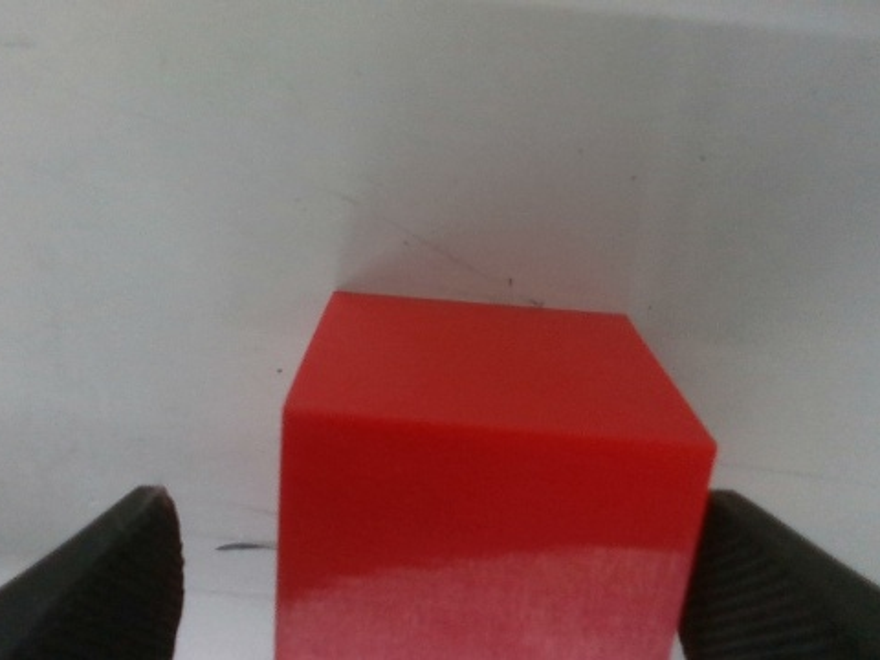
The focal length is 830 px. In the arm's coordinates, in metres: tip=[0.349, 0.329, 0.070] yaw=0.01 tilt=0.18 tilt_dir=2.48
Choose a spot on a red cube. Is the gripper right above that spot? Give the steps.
Red cube: pixel (492, 457)
Where the gripper would land: (430, 549)
Error right in the picture ≈ 0.008 m
Error up in the picture ≈ 0.019 m
Picture right, in the arm's axes = (cos(yaw), sin(yaw)) = (cos(0.01), sin(0.01)) = (1.000, 0.010)
Picture up, in the arm's axes = (-sin(yaw), cos(yaw)) = (-0.010, 1.000)
Move = error right × picture right + error up × picture up = 0.008 × (1.000, 0.010) + 0.019 × (-0.010, 1.000) = (0.008, 0.019) m
Target = tip + move = (0.349, 0.329) + (0.008, 0.019) = (0.357, 0.348) m
Distance to move = √(0.008² + 0.019²) = 0.021 m
Lined up (within 0.02 m)? 0.021 ≥ 0.02, so no
